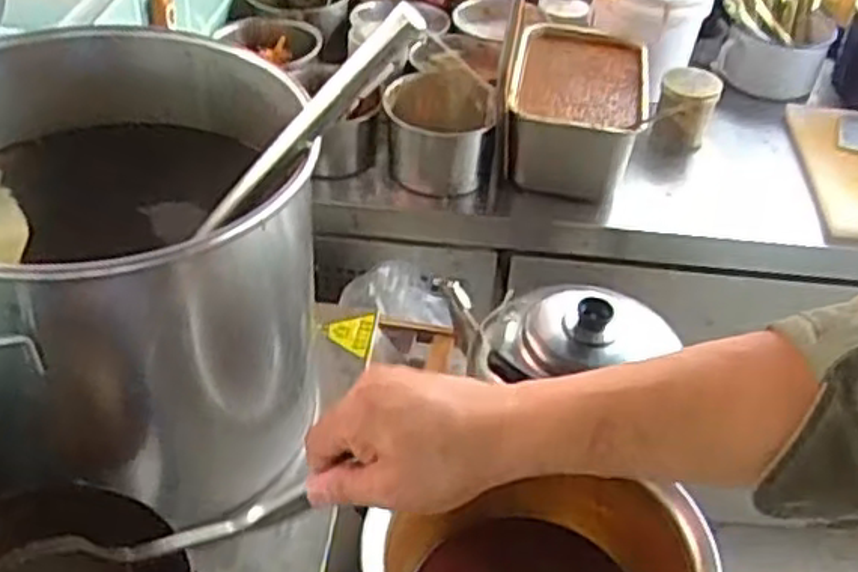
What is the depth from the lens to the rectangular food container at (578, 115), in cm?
125.6
